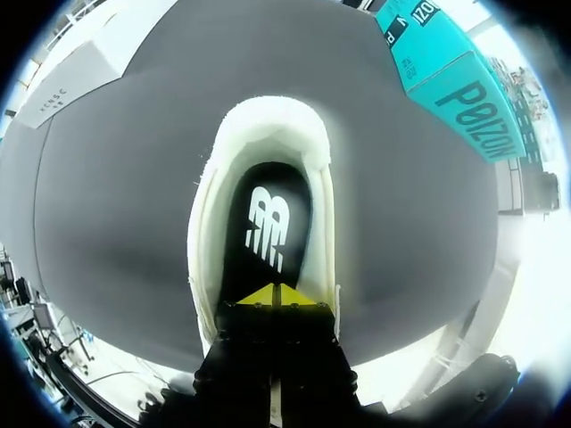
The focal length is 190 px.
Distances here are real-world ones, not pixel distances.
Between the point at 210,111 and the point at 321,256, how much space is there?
0.175m

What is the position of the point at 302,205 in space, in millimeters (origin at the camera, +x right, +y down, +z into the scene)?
(15, -7, 125)

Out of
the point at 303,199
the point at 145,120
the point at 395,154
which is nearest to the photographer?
the point at 303,199

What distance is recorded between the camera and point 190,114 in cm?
16.3

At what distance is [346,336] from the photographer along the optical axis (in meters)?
0.194

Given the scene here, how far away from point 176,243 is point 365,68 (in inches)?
13.19

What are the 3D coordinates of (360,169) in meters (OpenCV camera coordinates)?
(0.089, -0.051, 0.189)

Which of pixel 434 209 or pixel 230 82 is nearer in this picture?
pixel 230 82

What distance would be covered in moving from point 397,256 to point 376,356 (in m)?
0.171

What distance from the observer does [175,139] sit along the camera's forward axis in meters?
0.162

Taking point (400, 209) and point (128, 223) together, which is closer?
point (128, 223)

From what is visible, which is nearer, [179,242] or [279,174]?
[279,174]

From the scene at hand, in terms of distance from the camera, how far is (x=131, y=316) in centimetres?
15.6

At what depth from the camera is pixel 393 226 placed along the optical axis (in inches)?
7.77

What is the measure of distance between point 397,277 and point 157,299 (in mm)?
291

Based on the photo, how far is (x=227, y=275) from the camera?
132 millimetres

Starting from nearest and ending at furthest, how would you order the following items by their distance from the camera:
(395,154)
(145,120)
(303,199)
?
(303,199), (145,120), (395,154)

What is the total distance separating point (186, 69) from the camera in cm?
15.9

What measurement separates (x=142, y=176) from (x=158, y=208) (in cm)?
4.2

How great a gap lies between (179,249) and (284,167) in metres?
0.127

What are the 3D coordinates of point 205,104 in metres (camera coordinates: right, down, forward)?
(-0.079, -0.119, 0.165)

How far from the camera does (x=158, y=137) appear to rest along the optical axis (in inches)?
6.24

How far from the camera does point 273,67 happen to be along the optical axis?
17.4 centimetres
